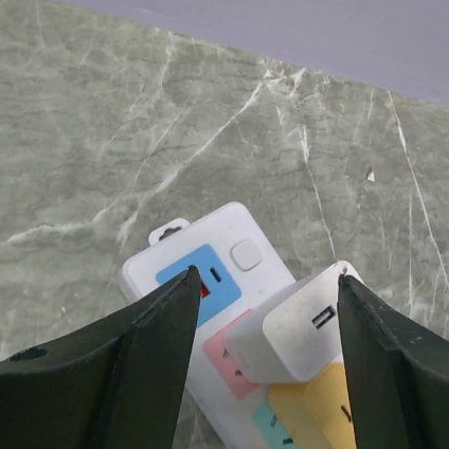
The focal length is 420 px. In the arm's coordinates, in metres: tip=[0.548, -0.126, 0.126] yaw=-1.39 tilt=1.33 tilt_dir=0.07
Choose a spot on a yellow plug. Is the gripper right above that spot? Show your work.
Yellow plug: pixel (312, 410)
Where the gripper would land: (213, 321)
Offset right in the picture ≈ 0.036 m
Offset up in the picture ≈ -0.042 m
Picture right, in the arm's axes = (cos(yaw), sin(yaw)) = (cos(-1.39), sin(-1.39)) = (0.180, -0.984)
Picture up, in the arm's axes = (-sin(yaw), cos(yaw)) = (0.984, 0.180)
Move = offset right * picture right + offset up * picture up = 0.036 * (0.180, -0.984) + (-0.042) * (0.984, 0.180) = (-0.035, -0.043) m
Goal = tip + move = (0.548, -0.126) + (-0.035, -0.043) = (0.513, -0.169) m
Length of the move = sqrt((-0.035)^2 + (-0.043)^2) = 0.055 m
Lined up (within 0.02 m)? 0.055 >= 0.02, so no
